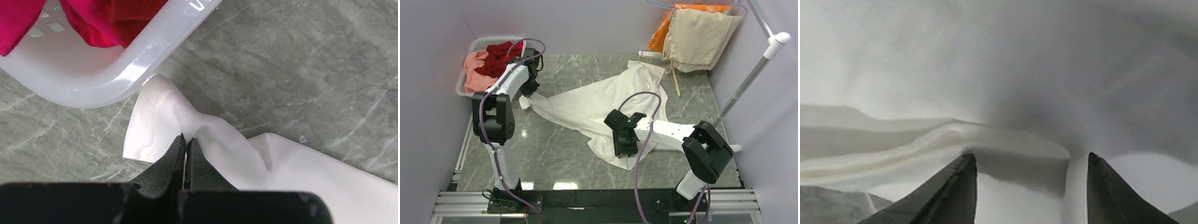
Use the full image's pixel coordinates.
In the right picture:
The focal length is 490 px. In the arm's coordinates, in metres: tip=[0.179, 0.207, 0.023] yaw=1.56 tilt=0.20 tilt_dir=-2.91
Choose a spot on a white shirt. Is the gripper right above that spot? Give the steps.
White shirt: at (1013, 36)
Going straight down, the gripper lands at: (1032, 140)
Error right in the picture ≈ -0.004 m
Error up in the picture ≈ 0.040 m
Picture right, in the arm's axes = (cos(yaw), sin(yaw)) = (cos(1.56), sin(1.56)) = (0.011, 1.000)
Picture up, in the arm's axes = (-sin(yaw), cos(yaw)) = (-1.000, 0.011)
Move = error right × picture right + error up × picture up = -0.004 × (0.011, 1.000) + 0.040 × (-1.000, 0.011) = (-0.040, -0.004) m
Goal = tip + move = (0.179, 0.207) + (-0.040, -0.004) = (0.139, 0.203) m
Distance to move = √((-0.040)² + (-0.004)²) = 0.040 m
Lined up (within 0.02 m)? 0.040 ≥ 0.02, so no
